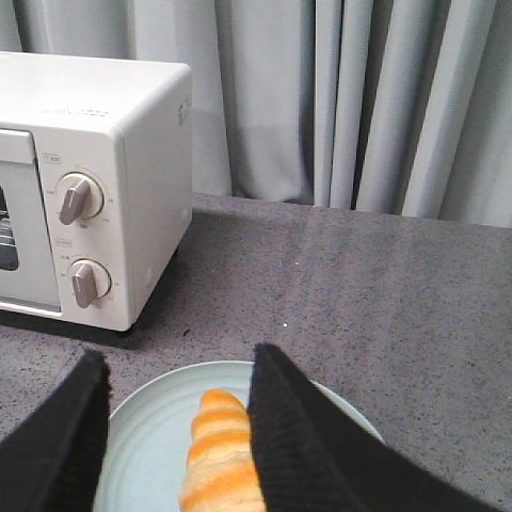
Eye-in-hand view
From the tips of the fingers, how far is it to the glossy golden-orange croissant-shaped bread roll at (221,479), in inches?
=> 8.5 inches.
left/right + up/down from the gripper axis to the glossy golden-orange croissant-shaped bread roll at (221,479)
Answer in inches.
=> 0.9 inches right / 6.5 inches down.
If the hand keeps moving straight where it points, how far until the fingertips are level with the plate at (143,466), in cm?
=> 18.4 centimeters.
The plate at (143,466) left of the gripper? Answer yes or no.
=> Yes.
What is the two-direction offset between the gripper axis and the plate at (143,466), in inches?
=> 1.0 inches left / 7.7 inches down.
